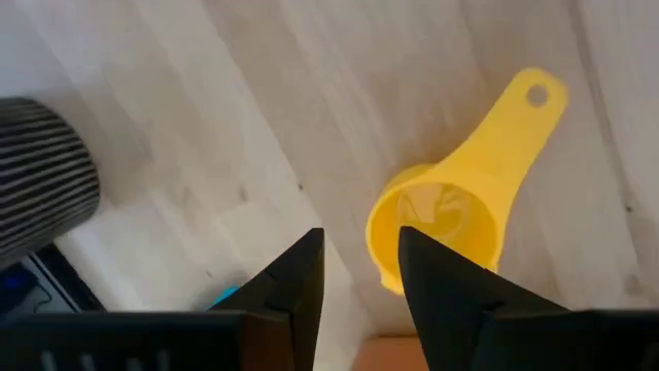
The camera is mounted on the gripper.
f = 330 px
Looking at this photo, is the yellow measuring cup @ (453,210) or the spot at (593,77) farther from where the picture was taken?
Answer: yellow measuring cup @ (453,210)
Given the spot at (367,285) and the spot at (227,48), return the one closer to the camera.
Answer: spot at (227,48)
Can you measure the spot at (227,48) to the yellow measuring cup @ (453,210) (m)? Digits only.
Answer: 0.188
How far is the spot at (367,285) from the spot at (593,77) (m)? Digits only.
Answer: 0.198
